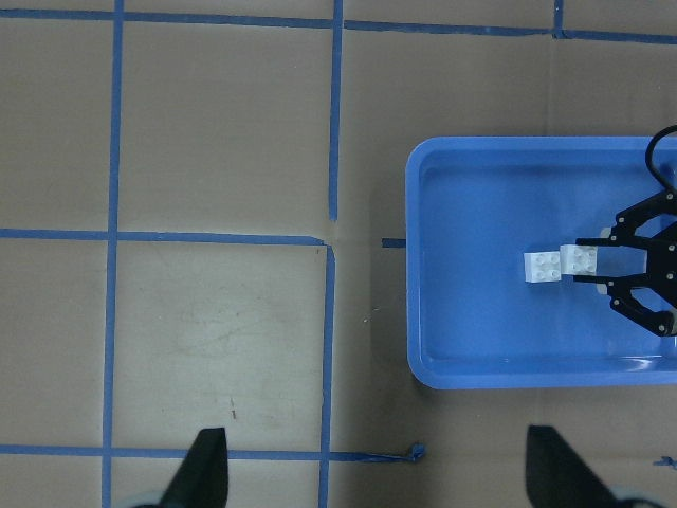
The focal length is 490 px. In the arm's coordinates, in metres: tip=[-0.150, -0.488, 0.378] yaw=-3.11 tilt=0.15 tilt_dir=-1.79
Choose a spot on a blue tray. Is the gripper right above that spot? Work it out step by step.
Blue tray: at (490, 200)
Spot straight below the gripper: (343, 318)
Error right in the image ≈ 0.167 m
Error up in the image ≈ 0.128 m
Image right, in the arm's axes = (cos(yaw), sin(yaw)) = (cos(-3.11), sin(-3.11)) = (-1.000, -0.032)
Image up, in the arm's axes = (-sin(yaw), cos(yaw)) = (0.032, -1.000)
Move = error right * image right + error up * image up = 0.167 * (-1.000, -0.032) + 0.128 * (0.032, -1.000) = (-0.163, -0.133) m
Target = tip + move = (-0.150, -0.488) + (-0.163, -0.133) = (-0.313, -0.621) m
Distance to move = sqrt((-0.163)^2 + (-0.133)^2) = 0.210 m
Lined up (within 0.02 m)? 0.210 >= 0.02, so no
